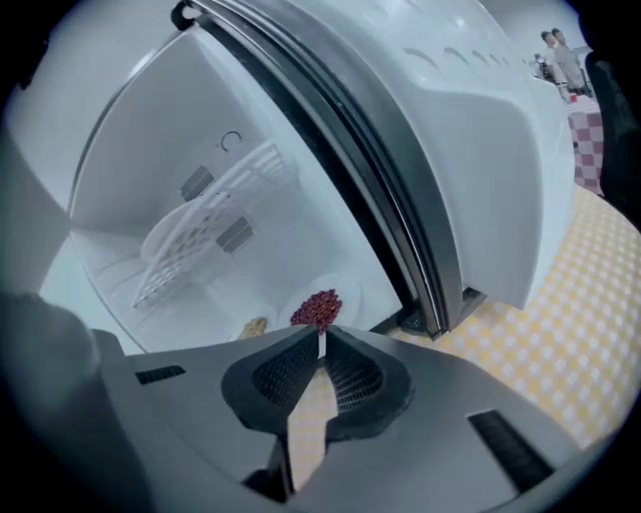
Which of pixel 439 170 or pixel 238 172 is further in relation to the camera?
pixel 238 172

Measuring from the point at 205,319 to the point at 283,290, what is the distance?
20.8 centimetres

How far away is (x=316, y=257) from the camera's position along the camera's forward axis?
1.120 ft

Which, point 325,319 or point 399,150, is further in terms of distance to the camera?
point 325,319

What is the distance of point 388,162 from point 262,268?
333 mm

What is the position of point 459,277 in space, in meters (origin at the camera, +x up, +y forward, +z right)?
(-0.018, 0.089, 0.102)

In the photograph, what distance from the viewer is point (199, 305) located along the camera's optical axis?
30.1 cm

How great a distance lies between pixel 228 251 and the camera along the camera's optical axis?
0.322 m

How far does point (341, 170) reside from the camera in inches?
3.95

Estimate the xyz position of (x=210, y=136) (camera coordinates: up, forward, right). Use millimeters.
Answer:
(246, 231, -236)

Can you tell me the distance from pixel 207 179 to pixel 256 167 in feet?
0.711

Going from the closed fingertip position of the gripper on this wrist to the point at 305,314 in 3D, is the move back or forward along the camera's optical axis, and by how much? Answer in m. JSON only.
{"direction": "forward", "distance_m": 0.121}

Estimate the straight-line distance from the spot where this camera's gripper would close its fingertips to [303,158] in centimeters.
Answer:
12.7

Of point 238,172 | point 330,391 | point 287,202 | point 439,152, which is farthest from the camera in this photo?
point 287,202

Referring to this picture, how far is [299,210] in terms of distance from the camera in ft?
1.023

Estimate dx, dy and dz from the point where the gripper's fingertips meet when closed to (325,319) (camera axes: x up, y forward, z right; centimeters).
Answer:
(-4.0, 9.5, 1.1)

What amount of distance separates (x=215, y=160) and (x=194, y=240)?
0.183 m

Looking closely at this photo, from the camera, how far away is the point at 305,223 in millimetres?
320

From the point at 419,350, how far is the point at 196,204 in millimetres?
218

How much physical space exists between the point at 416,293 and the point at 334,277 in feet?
0.590

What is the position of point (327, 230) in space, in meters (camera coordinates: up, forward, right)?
(0.047, 0.325, 0.011)

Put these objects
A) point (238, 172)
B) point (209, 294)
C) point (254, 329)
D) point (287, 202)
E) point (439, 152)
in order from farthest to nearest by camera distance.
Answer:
1. point (209, 294)
2. point (287, 202)
3. point (254, 329)
4. point (238, 172)
5. point (439, 152)

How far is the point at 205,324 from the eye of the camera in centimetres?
28.6

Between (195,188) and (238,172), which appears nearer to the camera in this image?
(238,172)

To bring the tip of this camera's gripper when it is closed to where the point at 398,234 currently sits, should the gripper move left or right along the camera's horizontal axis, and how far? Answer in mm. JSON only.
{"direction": "right", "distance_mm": 53}

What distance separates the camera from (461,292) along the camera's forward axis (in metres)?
0.095

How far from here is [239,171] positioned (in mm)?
135
